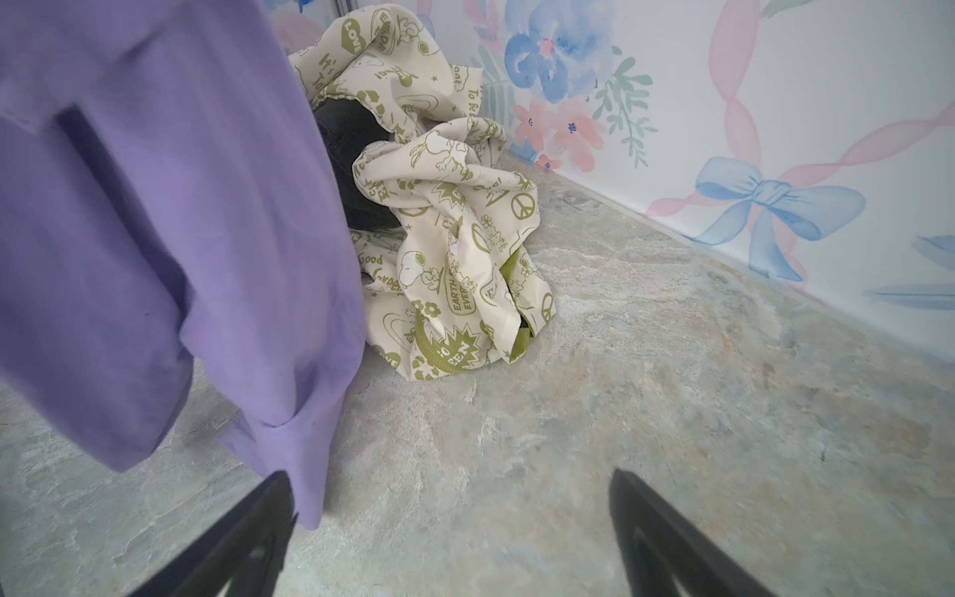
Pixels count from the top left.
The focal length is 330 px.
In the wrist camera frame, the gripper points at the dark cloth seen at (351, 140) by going up.
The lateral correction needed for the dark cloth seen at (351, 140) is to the left.
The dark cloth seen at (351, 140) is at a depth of 13.1 in.
